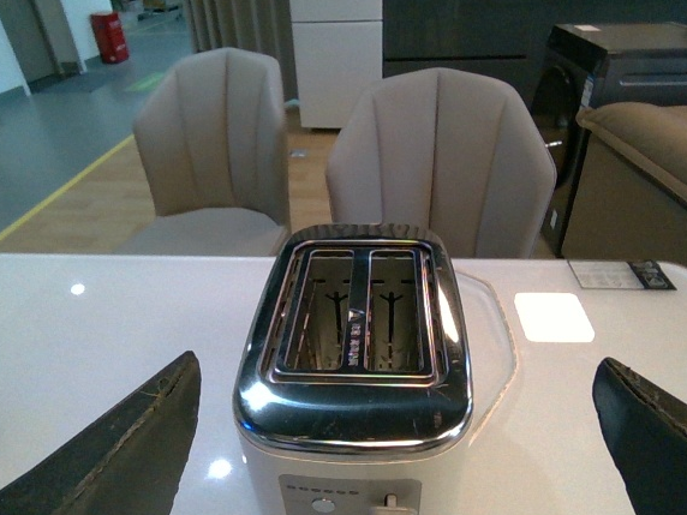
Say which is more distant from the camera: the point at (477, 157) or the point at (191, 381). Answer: The point at (477, 157).
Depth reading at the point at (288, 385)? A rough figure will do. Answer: 12 inches.
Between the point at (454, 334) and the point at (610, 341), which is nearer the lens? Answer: The point at (454, 334).
